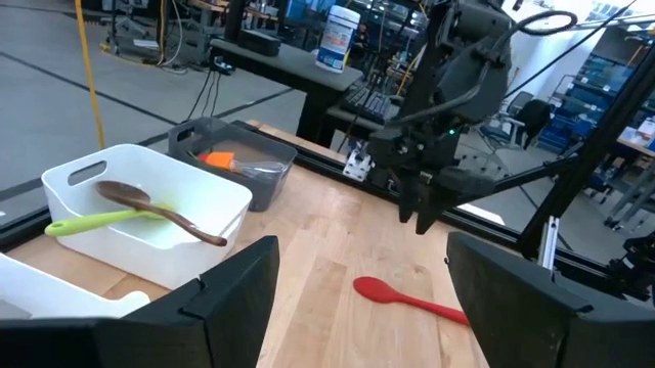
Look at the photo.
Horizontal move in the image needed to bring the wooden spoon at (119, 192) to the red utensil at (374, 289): right.
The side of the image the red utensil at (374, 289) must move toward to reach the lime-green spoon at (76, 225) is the left.
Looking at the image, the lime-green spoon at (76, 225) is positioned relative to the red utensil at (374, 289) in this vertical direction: up.
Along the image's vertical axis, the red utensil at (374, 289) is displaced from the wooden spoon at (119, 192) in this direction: down.
